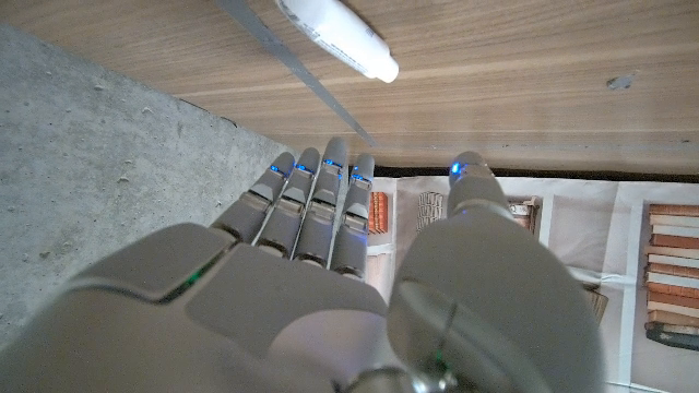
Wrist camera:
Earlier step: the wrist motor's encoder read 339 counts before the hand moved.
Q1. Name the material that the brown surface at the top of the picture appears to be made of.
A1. Wood or wood-grain laminate

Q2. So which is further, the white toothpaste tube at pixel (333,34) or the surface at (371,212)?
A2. the surface at (371,212)

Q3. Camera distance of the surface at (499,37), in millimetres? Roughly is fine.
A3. 166 mm

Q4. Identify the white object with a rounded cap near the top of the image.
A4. It is a white tube that looks like a toothpaste tube.

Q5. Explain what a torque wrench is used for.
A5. A torque wrench is used to tighten a bolt or nut to a specific torque.

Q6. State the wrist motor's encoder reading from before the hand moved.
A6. 339 counts

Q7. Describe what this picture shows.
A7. A grey robotic hand with blue lights on its fingers reaches toward a wood-grain surface with a white tube on it, with a bookshelf-patterned backdrop and a rough grey surface nearby.

